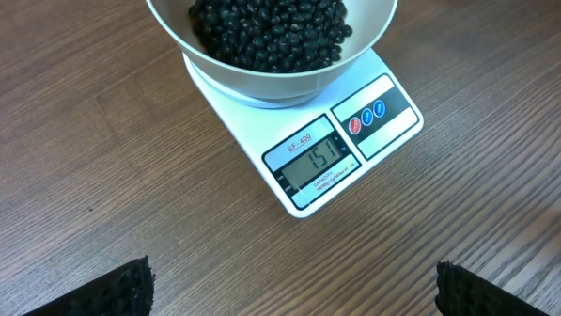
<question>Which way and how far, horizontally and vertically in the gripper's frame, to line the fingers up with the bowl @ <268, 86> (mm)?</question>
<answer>In the tool frame, pointing the fingers straight at the bowl @ <268, 86> calls for a shift of 20 millimetres to the left and 36 millimetres up.</answer>
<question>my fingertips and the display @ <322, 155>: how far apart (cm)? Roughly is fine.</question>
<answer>The display @ <322, 155> is located 17 centimetres from the end effector's fingertips.</answer>
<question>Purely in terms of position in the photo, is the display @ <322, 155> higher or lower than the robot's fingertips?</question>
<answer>The display @ <322, 155> is higher in the photo.</answer>
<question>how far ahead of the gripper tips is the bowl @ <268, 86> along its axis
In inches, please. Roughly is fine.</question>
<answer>The forward offset of the bowl @ <268, 86> from the gripper's fingertips along the tool axis is 5 inches.</answer>
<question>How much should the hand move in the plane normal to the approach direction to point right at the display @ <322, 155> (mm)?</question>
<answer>The in-plane displacement from the gripper axis to the display @ <322, 155> amounts to 17 millimetres to the right and 29 millimetres down.</answer>
